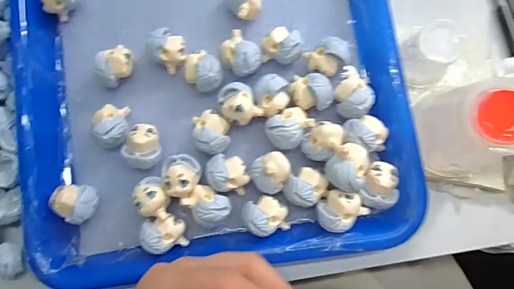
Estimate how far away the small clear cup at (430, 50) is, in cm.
24.1
